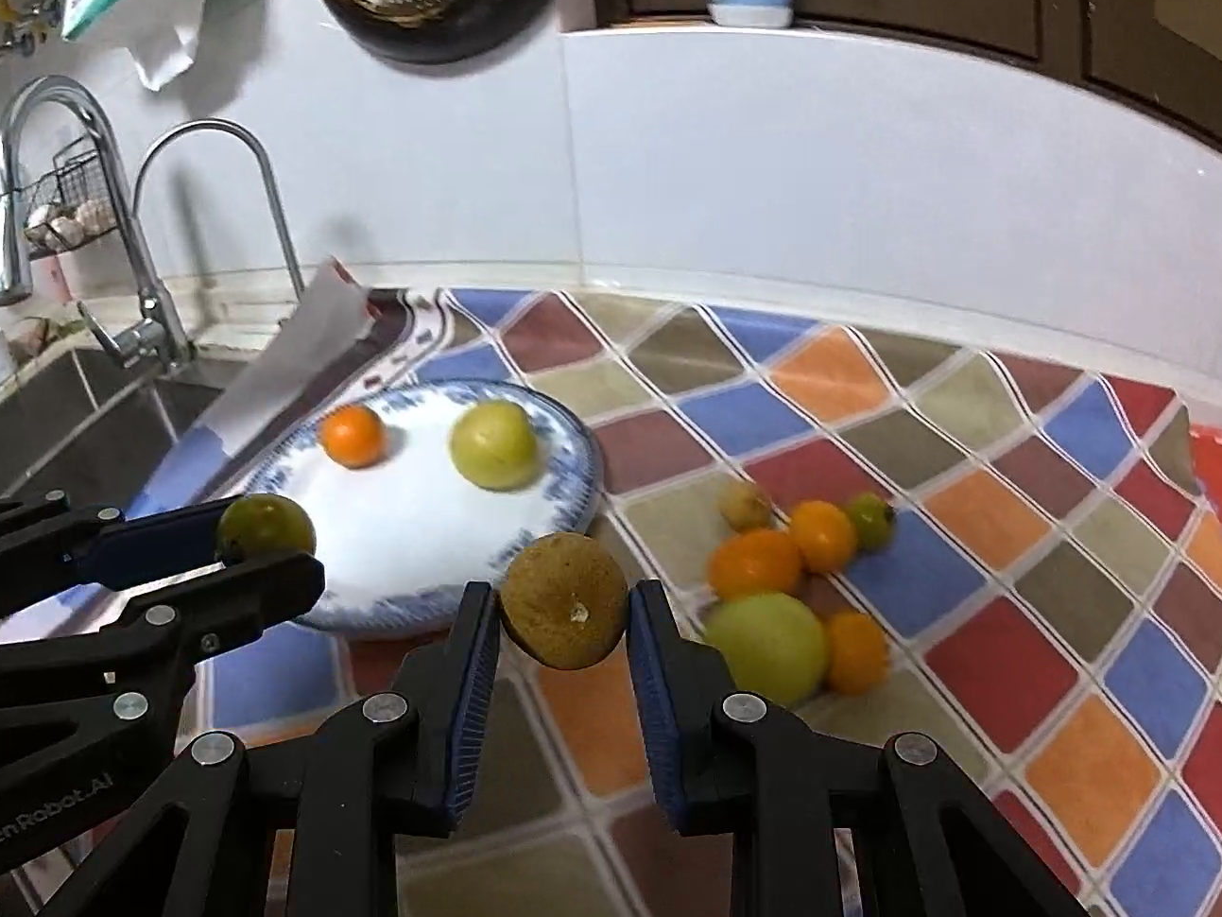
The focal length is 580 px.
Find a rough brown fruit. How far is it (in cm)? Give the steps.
Location: (561, 590)
Edges: (519, 554), (612, 648)
Apparent size = √((612 - 519)² + (648 - 554)²) = 132 px
Physical size ≈ 2.7 cm
Distance = focal length · physical size / apparent size = 580 · 2.7 / 132 = 11.9 cm
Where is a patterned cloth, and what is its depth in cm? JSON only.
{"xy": [1007, 628], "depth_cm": 21.2}
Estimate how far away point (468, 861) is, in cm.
16.8
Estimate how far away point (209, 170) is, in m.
0.53
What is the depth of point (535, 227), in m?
0.45
